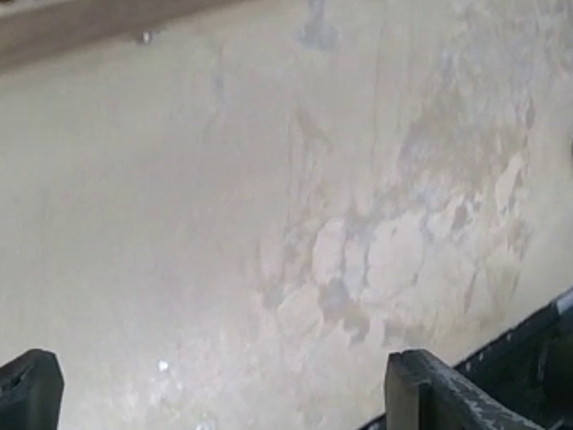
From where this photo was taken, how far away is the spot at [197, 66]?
16.9 inches
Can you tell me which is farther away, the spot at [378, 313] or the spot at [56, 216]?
the spot at [378, 313]
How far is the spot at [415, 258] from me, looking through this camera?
20.2 inches
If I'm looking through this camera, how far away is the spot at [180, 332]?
16.3 inches
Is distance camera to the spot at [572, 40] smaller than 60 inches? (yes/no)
yes
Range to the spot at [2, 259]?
14.3 inches
